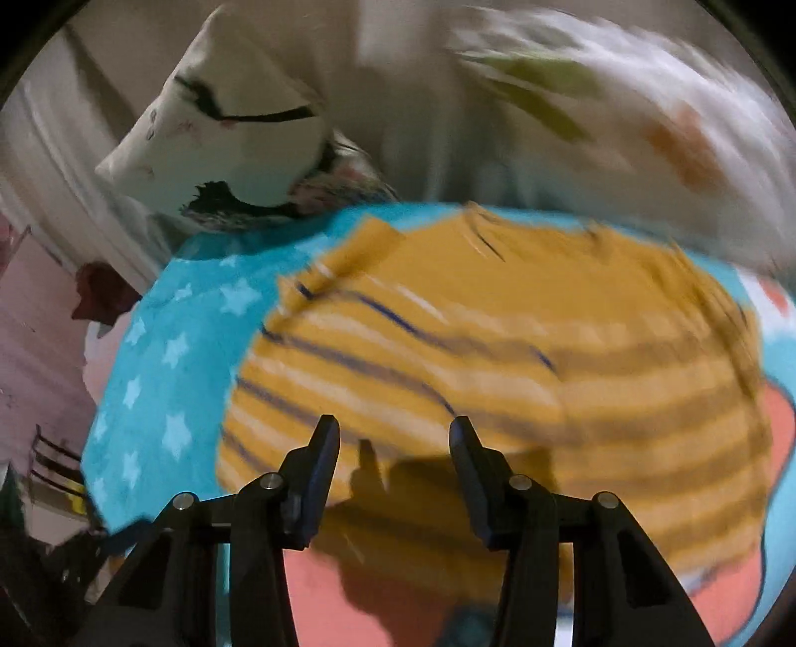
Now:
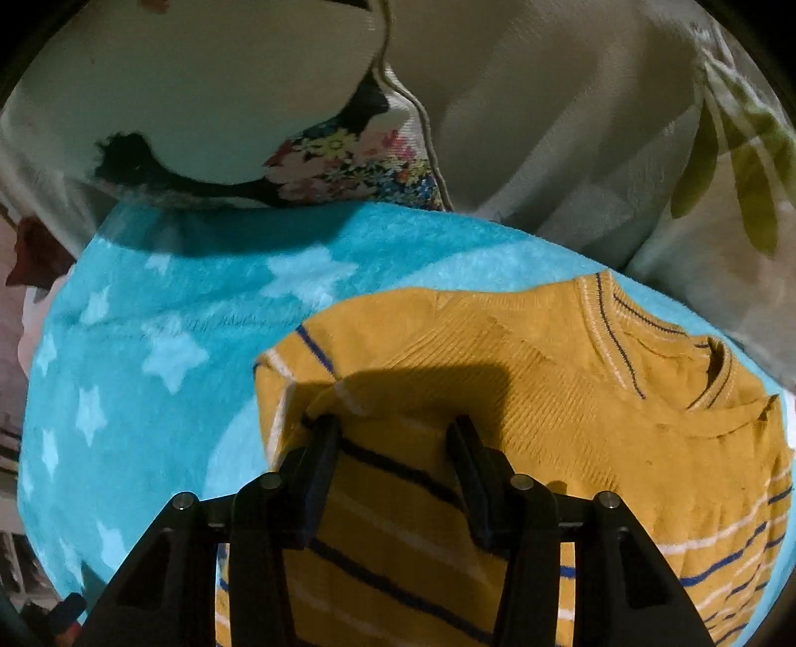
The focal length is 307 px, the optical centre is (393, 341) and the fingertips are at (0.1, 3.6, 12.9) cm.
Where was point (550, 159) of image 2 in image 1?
[446, 156]
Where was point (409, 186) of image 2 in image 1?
[368, 196]
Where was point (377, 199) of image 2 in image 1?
[351, 206]
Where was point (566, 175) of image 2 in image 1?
[459, 162]
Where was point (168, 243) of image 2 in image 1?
[234, 249]
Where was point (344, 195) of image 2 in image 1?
[333, 206]
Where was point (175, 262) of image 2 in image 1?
[240, 258]
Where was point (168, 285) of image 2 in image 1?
[237, 271]
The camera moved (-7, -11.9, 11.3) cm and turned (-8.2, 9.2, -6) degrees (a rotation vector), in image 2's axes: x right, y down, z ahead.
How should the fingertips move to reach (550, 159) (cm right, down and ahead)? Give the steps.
In image 1: (446, 156)
Lens distortion: too large to triangulate
Depth: about 15.7 cm
Right of the camera: about 10.4 cm
Down from the camera: about -12.1 cm
Offset = (right, down, depth) - fingertips = (10.4, -12.1, 15.7) - (0.1, 3.6, 12.9) = (10.3, -15.7, 2.8) cm
Between the fingers? no
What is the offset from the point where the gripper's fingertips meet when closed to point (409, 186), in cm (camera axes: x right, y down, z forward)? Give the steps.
In image 1: (368, 196)
Lens distortion: small
Corrected for the turn = (368, 196) rotated by (8.2, -9.2, 6) degrees = (333, 129)
Disparity in x = 333 - 409 = -76 px
Pixels from centre = 333 - 393 = -60 px
Depth = (focal length * move right - pixels from centre * move ahead) / disparity = (307 * (-7) - (-60) * 11.3) / (-76) = (-2149 - (-678)) / (-76) = -1471 / (-76) = 19.4 cm
Right of the camera: about 1.2 cm
Down from the camera: about -10.9 cm
Offset = (right, down, depth) - fingertips = (1.2, -10.9, 19.4) - (0.1, 3.6, 12.9) = (1.1, -14.5, 6.5) cm
Between the fingers? no
